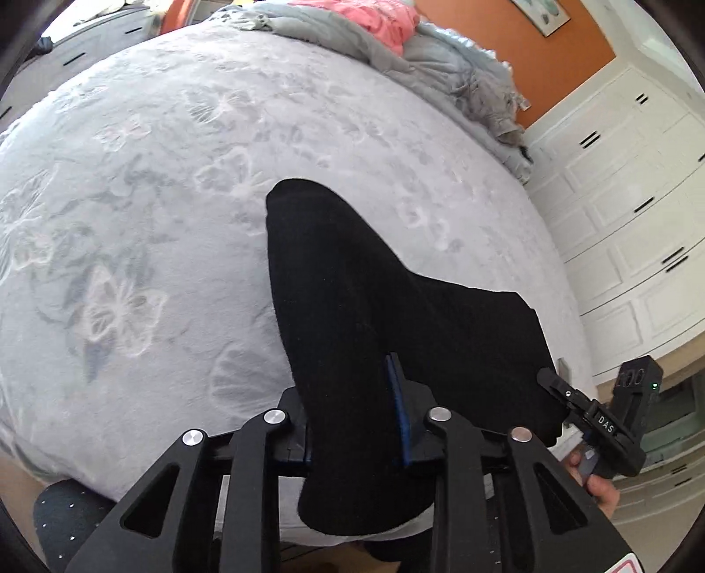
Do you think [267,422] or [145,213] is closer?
[267,422]

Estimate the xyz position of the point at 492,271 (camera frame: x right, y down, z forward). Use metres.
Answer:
(0.259, -0.045, 0.461)

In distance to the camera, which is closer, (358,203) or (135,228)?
(135,228)

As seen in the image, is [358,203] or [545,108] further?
[545,108]

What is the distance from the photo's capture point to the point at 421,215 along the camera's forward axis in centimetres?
40.0

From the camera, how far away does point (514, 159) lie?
44.92 inches

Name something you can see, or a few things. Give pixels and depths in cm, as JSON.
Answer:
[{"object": "bed", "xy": [154, 185], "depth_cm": 18.7}, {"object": "grey duvet", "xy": [463, 74], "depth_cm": 102.9}]

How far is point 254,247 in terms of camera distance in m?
0.223

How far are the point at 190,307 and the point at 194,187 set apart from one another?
0.401ft

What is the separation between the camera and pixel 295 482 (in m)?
0.158

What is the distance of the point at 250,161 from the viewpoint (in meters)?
0.263

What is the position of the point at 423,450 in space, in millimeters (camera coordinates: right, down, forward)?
(20, 44, 67)

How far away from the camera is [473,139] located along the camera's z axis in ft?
3.485

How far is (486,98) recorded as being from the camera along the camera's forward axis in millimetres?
1003

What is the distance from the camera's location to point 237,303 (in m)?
0.194

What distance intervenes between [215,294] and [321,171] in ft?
0.704

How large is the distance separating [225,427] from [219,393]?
0.023 metres

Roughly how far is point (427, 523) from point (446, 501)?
25.2cm
